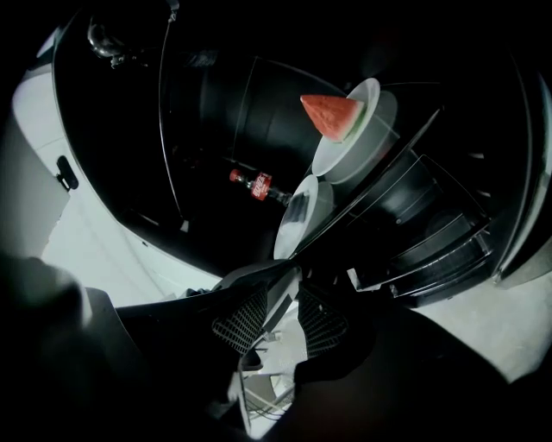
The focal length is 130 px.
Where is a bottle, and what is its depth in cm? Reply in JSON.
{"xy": [260, 186], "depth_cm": 26.4}
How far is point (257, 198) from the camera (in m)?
0.281
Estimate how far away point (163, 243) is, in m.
0.187
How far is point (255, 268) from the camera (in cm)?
15.3
